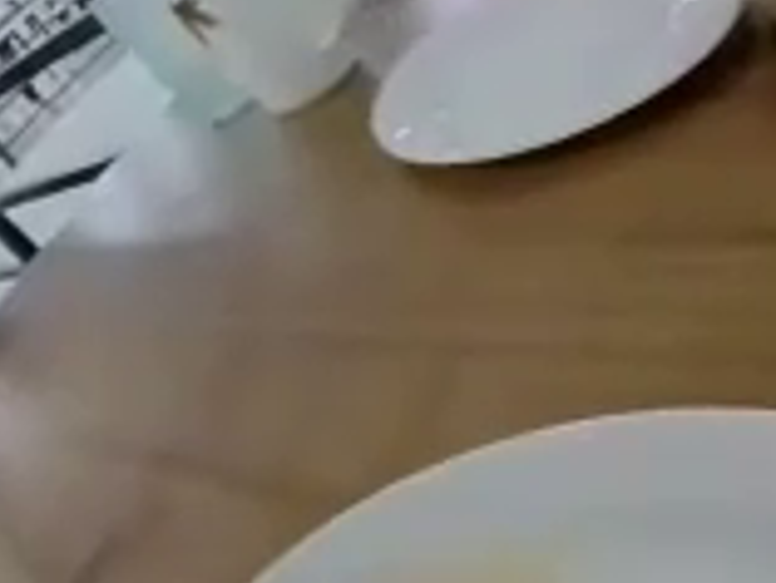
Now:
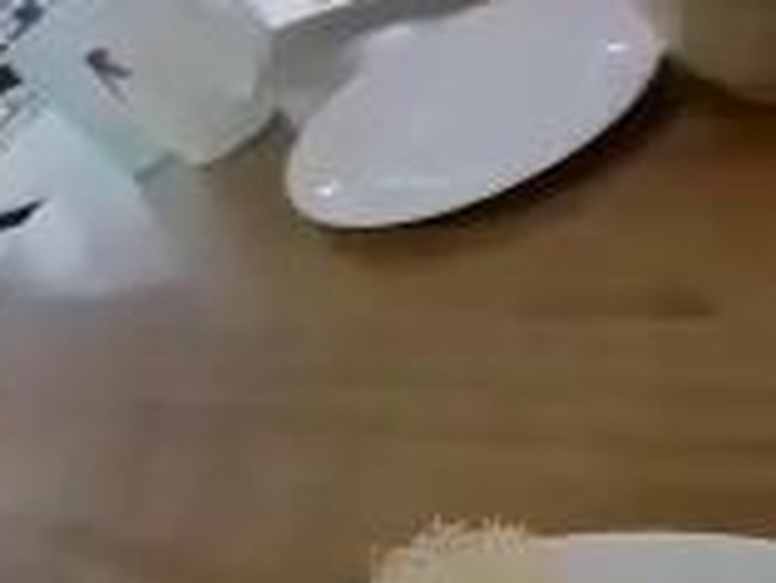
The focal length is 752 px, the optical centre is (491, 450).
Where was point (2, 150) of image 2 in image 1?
[64, 114]
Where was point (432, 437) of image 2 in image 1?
[517, 357]
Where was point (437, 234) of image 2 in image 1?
[522, 170]
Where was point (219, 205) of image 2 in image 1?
[298, 152]
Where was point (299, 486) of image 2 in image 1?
[386, 404]
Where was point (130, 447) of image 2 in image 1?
[218, 373]
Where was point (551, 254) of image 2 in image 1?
[631, 190]
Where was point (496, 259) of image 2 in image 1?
[578, 195]
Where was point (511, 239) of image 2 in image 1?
[592, 177]
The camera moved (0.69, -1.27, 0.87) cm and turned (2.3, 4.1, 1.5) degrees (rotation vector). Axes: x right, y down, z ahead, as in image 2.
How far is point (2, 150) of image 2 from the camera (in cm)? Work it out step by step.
Match in image 1: (64, 114)
Lens distortion: too large to triangulate
Depth ~ 330.1 cm
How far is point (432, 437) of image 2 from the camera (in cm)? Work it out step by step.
Match in image 1: (517, 357)
Lens distortion: small
Corrected for the turn = (517, 357) rotated by (-2.3, -4.1, -1.5) degrees = (461, 388)
Parallax in y = 388 - 437 = -49 px
Pixels from centre = 388 - 450 = -62 px
Depth = (focal length * move down - pixels from centre * move ahead) / parallax = (752 * (-1.27) - (-62) * 0.87) / (-49) = (-955.04 - (-53.94)) / (-49) = -901.1 / (-49) = 18.4 cm
